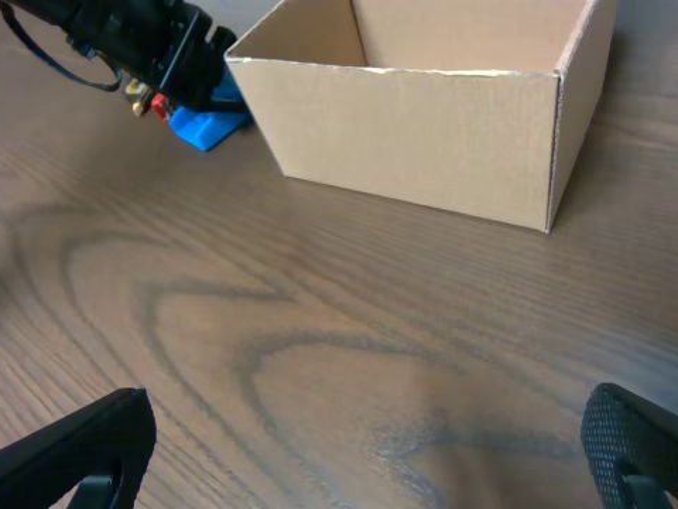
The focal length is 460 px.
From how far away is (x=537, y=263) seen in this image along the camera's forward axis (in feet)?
0.790

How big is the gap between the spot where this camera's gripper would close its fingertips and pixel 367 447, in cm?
12.7

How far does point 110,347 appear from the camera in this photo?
0.294 m

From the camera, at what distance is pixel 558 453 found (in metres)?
0.184

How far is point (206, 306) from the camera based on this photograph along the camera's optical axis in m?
0.291

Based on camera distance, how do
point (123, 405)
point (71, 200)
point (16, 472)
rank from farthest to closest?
1. point (71, 200)
2. point (123, 405)
3. point (16, 472)

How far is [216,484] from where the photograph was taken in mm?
220

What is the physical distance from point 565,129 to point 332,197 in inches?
6.14

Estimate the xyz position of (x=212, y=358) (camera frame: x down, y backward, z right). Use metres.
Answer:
(0.059, -0.265, -0.072)

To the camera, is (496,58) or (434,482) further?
(496,58)

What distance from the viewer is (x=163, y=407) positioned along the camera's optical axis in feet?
0.835

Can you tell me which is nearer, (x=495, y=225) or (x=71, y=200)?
(x=495, y=225)

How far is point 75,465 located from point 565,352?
7.84 inches

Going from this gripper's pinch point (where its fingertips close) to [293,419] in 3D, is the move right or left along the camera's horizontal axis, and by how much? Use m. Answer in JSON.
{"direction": "left", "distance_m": 0.027}

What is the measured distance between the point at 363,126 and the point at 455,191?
0.064m

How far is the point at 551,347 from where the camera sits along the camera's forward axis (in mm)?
212

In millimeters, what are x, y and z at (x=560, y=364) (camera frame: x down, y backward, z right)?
(50, -205, 102)

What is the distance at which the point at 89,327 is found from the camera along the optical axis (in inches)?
12.19

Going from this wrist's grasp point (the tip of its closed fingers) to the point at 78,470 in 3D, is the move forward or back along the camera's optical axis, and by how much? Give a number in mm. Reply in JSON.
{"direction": "back", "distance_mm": 19}

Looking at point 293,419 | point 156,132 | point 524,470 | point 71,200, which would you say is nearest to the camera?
point 524,470

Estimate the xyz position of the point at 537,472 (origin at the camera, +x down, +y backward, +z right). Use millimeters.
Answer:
(89, -182, 81)

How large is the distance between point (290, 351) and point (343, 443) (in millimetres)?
60

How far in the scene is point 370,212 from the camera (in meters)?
0.299

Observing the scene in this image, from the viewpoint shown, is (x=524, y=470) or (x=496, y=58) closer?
(x=524, y=470)

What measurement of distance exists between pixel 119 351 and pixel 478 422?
21.6 centimetres

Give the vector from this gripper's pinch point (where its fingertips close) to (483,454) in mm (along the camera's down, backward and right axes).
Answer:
(51, -98, 57)

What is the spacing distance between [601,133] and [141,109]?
418 millimetres
